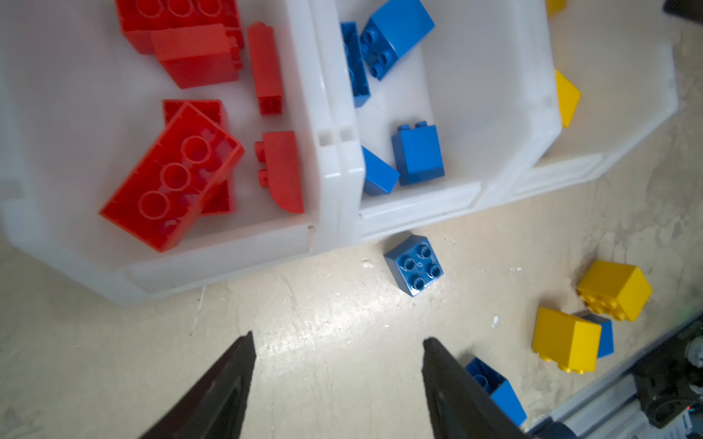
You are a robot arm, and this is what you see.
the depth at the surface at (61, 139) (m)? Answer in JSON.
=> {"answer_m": 0.099}
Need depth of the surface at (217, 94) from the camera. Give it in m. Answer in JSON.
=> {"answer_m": 0.171}
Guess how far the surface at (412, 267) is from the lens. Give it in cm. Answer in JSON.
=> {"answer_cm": 18.2}
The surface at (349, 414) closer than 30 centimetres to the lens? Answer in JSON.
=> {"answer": true}
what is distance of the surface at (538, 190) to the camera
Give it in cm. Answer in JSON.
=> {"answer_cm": 18.8}
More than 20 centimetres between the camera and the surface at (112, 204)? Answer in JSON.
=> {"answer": false}
